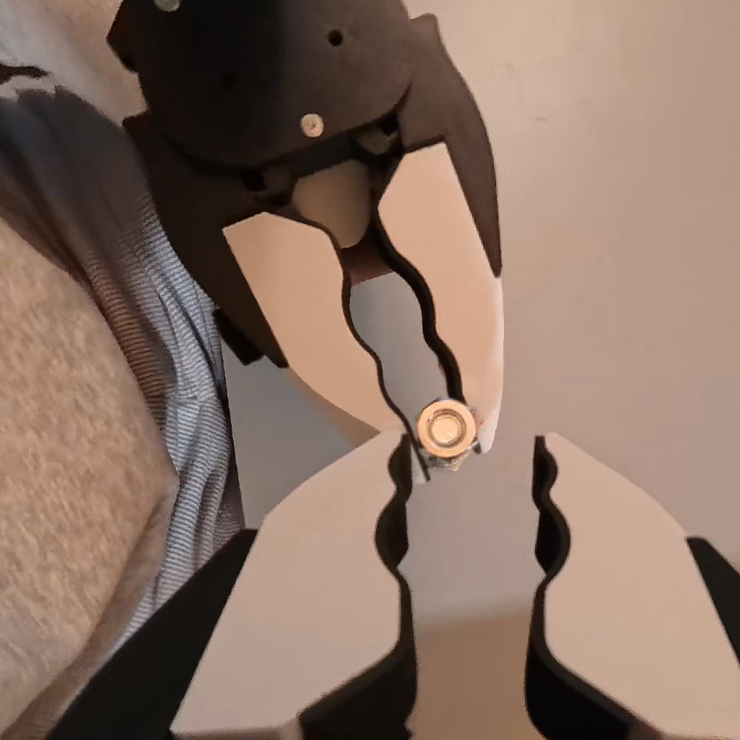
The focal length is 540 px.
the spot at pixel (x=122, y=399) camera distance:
280 millimetres
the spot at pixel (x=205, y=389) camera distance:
372 millimetres
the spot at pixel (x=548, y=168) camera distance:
296 millimetres
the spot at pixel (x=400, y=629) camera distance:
71 millimetres
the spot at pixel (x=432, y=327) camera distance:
172 millimetres
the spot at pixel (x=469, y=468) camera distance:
270 millimetres
